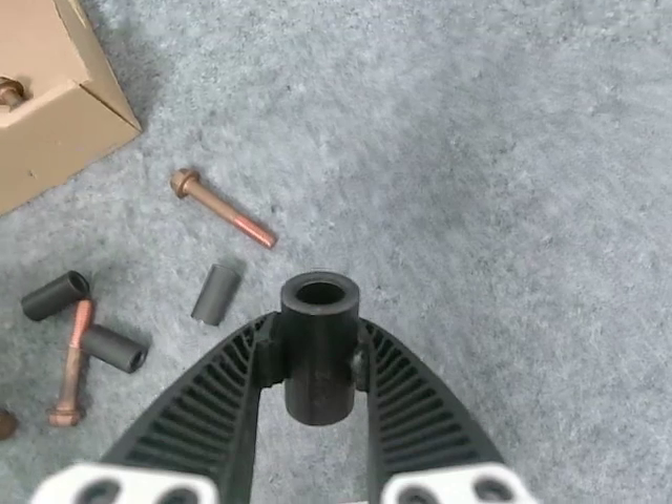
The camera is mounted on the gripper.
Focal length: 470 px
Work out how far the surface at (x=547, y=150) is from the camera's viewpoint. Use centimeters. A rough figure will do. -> Estimated at 29 centimeters.
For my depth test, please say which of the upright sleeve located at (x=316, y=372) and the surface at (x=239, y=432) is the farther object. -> The upright sleeve located at (x=316, y=372) is further away.
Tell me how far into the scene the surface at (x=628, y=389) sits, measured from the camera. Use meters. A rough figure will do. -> Roughly 0.26 meters from the viewpoint.
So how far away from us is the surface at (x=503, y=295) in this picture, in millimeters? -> Somewhere near 278 millimeters.
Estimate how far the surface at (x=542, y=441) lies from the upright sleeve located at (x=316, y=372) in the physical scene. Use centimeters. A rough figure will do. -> 20 centimeters
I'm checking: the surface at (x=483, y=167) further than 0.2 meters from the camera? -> yes
